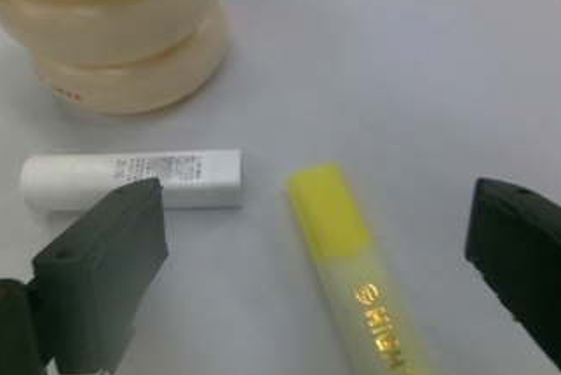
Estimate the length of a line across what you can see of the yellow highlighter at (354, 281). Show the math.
True size ~ 2.7 cm
Edges: (324, 296), (384, 268)
Size in the image = sqrt((384 - 324)**2 + (296 - 268)**2) = 66 px
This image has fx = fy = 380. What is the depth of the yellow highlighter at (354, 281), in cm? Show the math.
Depth = focal length * true size / size in the image = 380 * 2.7 / 66 = 15.5 cm
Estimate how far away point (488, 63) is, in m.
0.215
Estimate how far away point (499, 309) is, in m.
0.144
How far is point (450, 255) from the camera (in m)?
0.155
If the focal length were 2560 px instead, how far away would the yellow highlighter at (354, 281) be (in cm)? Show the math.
Depth = focal length * true size / size in the image = 2560 * 2.7 / 66 = 104.7 cm
